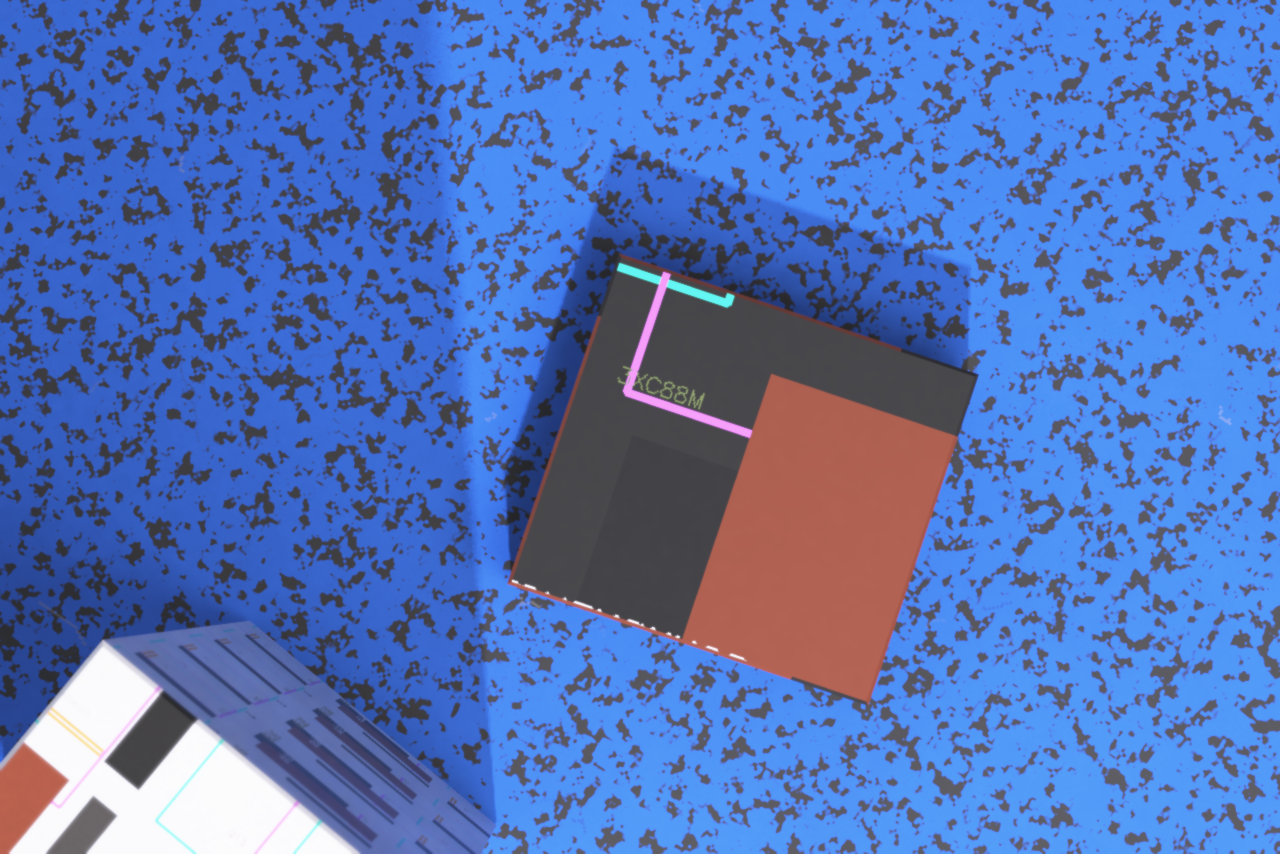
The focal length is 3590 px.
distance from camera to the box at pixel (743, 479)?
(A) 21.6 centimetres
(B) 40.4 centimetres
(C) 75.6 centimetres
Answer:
C
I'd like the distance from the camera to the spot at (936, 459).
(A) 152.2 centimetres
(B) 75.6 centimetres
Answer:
B
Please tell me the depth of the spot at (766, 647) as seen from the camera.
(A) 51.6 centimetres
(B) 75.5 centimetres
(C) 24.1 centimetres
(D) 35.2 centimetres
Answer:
B
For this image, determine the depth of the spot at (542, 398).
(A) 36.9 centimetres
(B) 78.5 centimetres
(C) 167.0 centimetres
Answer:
B
